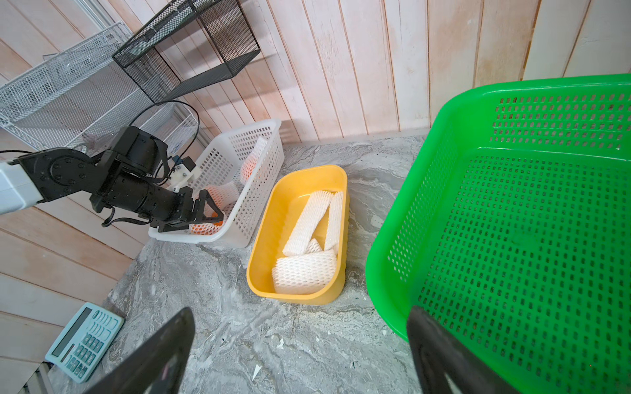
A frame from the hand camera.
lateral correction for the green basket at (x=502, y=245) = right
forward distance from the jaw tips along the approach axis to the green basket (cm) = 17.1
gripper approach offset of the yellow tub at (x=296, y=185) (cm) = 38.4
lateral move to align with the yellow tub (cm; use signs: + is right) = -1.7
